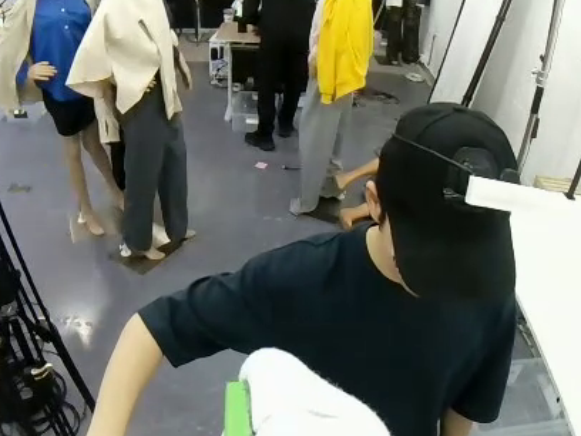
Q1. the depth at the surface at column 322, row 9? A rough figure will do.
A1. That's 99 in.

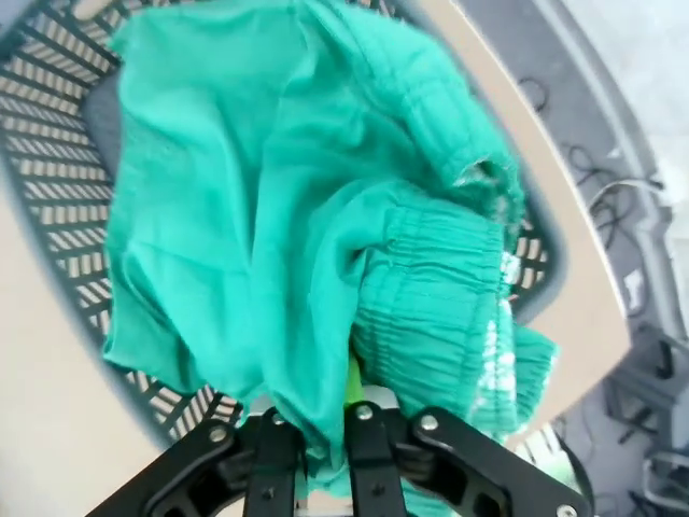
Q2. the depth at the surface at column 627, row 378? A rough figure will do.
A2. That's 44 in.

